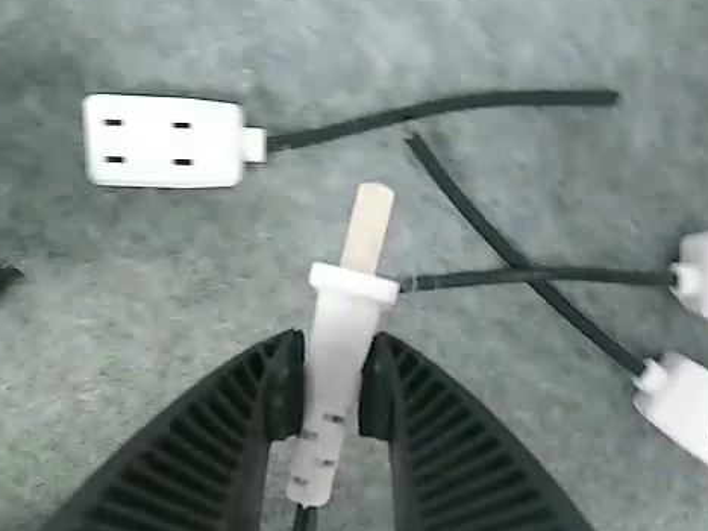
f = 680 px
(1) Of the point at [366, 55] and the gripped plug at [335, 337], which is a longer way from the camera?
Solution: the point at [366, 55]
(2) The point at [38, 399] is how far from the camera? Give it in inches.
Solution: approximately 10.4 in
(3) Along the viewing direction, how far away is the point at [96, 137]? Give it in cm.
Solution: approximately 22.9 cm
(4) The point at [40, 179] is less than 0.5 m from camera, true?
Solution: yep
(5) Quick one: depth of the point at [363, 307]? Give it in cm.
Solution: approximately 12.5 cm
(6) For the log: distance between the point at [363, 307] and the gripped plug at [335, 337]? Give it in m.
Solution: approximately 0.008 m
